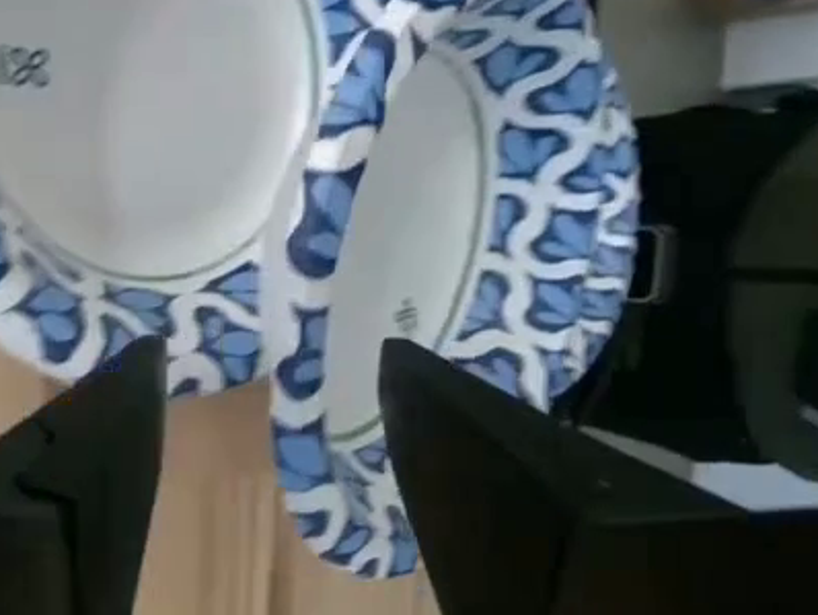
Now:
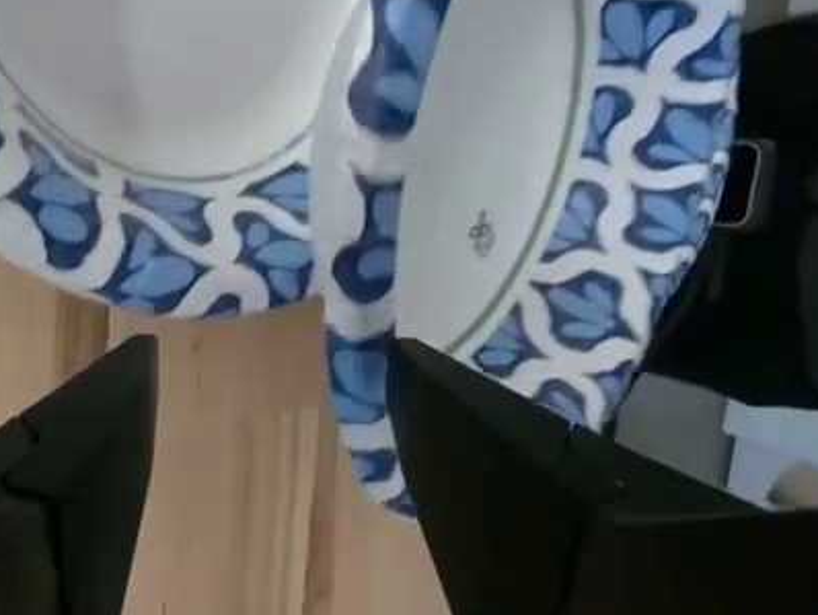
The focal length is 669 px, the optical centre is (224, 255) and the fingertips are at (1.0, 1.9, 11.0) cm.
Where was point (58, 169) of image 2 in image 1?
[52, 282]
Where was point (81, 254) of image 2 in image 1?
[70, 349]
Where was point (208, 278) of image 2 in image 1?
[173, 366]
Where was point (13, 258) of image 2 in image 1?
[15, 355]
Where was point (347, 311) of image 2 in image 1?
[287, 405]
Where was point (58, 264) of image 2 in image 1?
[52, 359]
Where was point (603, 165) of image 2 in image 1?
[505, 258]
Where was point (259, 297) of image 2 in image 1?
[216, 380]
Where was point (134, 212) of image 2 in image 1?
[112, 312]
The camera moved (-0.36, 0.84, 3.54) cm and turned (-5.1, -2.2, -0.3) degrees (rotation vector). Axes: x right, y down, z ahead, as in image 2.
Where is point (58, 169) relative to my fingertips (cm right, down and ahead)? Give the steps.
In image 1: (52, 282)
Lens distortion: small
Without the rotation = (52, 282) rotated by (5.1, 2.2, 0.3) degrees = (79, 222)
Disparity in y = 222 - 169 = 53 px
Pixels from centre = 222 - 255 = -33 px
Depth = (focal length * move down - pixels from centre * move ahead) / disparity = (669 * 0.84 - (-33) * 3.54) / 53 = (561.96 - (-116.82)) / 53 = 678.78 / 53 = 12.8 cm
Right of the camera = (x - centre x) * depth / focal length = (58 - 224) * 12.8 / 669 = -3.2 cm
Down from the camera = (y - centre y) * depth / focal length = (169 - 255) * 12.8 / 669 = -1.6 cm
Offset = (right, down, depth) - fingertips = (-3.2, -1.6, 12.8) - (1.0, 1.9, 11.0) = (-4.2, -3.5, 1.8) cm
Would the fingertips close on that exact spot? no
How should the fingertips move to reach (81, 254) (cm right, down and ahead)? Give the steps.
In image 1: (70, 349)
Lens distortion: small
Without the rotation = (70, 349) rotated by (5.1, 2.2, 0.3) degrees = (98, 288)
Disparity in y = 288 - 254 = 34 px
Pixels from centre = 288 - 255 = 33 px
Depth = (focal length * move down - pixels from centre * move ahead) / disparity = (669 * 0.84 - 33 * 3.54) / 34 = (561.96 - 116.82) / 34 = 445.14 / 34 = 13.1 cm
Right of the camera = (x - centre x) * depth / focal length = (81 - 224) * 13.1 / 669 = -2.8 cm
Down from the camera = (y - centre y) * depth / focal length = (254 - 255) * 13.1 / 669 = 0.0 cm
Offset = (right, down, depth) - fingertips = (-2.8, 0.0, 13.1) - (1.0, 1.9, 11.0) = (-3.8, -1.9, 2.1) cm
Would the fingertips close on that exact spot? no
